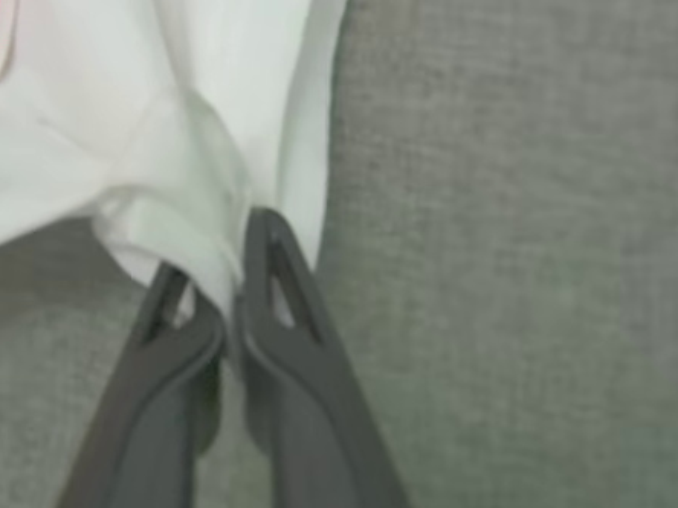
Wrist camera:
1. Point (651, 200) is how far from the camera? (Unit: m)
roughly 0.134 metres
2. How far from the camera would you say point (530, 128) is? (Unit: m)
roughly 0.140 metres
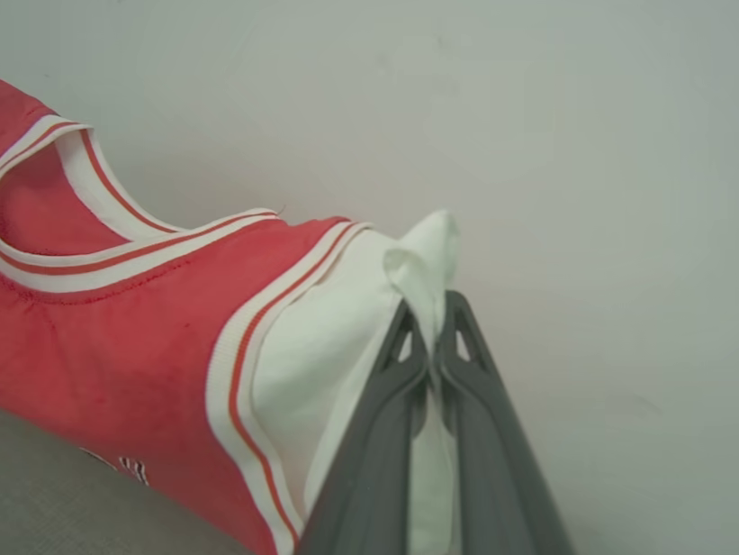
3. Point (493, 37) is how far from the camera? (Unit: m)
roughly 0.284 metres
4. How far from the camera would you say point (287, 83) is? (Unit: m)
roughly 0.352 metres
